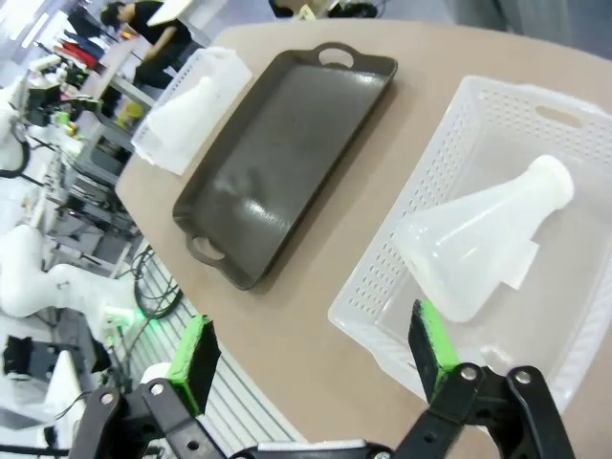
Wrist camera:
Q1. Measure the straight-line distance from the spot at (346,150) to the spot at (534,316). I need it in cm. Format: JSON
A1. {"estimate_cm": 30.6}

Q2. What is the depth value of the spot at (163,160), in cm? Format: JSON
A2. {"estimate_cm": 64.3}

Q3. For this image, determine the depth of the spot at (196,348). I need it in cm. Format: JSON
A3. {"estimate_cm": 11.5}

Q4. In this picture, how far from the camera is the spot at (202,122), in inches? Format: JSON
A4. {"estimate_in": 26.1}

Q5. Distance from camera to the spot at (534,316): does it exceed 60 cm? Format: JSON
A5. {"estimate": false}

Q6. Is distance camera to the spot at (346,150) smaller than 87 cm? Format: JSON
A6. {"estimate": true}

